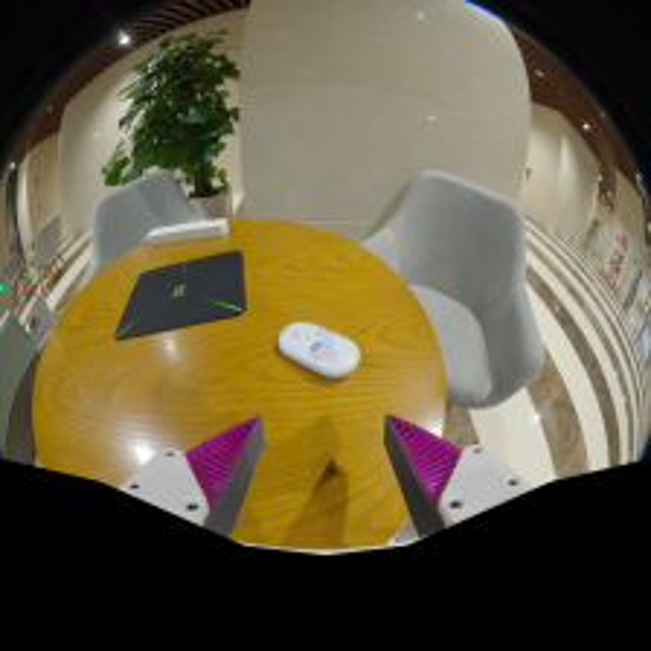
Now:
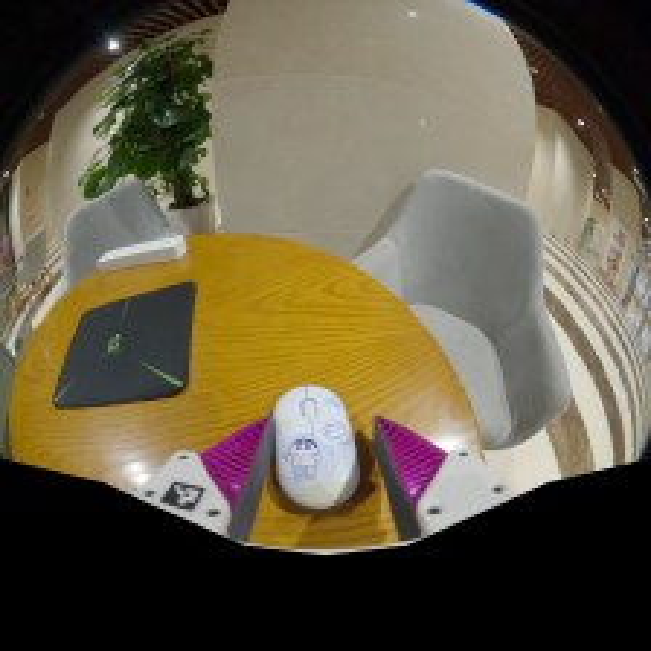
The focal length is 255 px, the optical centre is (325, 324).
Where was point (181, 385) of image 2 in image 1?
[241, 310]
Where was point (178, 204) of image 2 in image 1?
[198, 193]
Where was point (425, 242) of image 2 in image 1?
[420, 232]
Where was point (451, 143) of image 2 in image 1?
[447, 147]
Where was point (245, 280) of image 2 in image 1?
[280, 250]
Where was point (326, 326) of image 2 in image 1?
[337, 279]
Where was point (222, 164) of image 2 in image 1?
[248, 160]
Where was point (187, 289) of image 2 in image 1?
[236, 254]
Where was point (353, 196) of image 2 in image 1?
[359, 191]
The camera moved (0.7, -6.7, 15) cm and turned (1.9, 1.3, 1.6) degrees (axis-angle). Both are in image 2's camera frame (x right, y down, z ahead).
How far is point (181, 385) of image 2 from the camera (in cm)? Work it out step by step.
Same point in image 1: (241, 310)
Lens distortion: too large to triangulate
Depth by eye ≈ 22.1 cm
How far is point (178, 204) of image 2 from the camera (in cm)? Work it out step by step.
Same point in image 1: (198, 193)
Lens distortion: too large to triangulate
Depth by eye ≈ 144.5 cm
